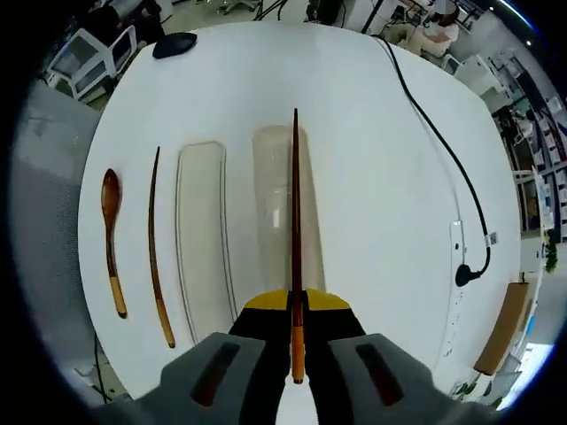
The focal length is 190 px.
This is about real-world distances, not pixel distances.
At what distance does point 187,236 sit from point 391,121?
298mm

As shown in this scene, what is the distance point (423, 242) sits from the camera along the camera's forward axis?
19.8 centimetres

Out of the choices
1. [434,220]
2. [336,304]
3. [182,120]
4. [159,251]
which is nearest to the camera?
[336,304]

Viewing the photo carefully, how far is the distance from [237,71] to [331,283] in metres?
0.299

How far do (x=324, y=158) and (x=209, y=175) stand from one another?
124 mm

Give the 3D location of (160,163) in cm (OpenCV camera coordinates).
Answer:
(-15.2, -5.1, 17.3)

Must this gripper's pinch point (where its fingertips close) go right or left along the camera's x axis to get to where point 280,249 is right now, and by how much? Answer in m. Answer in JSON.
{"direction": "left", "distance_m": 0.023}

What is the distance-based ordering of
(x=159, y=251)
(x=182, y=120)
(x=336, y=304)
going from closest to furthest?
1. (x=336, y=304)
2. (x=159, y=251)
3. (x=182, y=120)

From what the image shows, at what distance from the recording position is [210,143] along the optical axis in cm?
18.4

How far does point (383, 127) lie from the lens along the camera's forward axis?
0.220 meters

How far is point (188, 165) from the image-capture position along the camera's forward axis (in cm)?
17.7

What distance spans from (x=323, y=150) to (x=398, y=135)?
123 millimetres

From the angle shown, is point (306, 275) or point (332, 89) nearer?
point (306, 275)

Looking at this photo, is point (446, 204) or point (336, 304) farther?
point (446, 204)

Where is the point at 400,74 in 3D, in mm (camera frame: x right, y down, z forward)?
(212, -260, 251)

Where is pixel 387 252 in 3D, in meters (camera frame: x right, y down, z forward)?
(0.107, 0.051, 0.188)

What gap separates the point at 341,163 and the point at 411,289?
180mm

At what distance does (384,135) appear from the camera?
217 millimetres

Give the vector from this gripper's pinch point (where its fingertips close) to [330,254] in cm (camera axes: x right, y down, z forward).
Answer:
(2.7, -0.8, 5.3)

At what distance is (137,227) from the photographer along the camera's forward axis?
157mm

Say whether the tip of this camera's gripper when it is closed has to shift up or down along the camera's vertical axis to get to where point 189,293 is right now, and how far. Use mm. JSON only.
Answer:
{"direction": "down", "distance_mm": 32}

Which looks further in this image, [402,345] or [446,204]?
[446,204]

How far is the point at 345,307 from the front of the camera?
8.6cm

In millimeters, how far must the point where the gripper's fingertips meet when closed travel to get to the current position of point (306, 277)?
45

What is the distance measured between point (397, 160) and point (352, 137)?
69mm

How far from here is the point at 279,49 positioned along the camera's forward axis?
22.8 cm

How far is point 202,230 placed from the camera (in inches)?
6.59
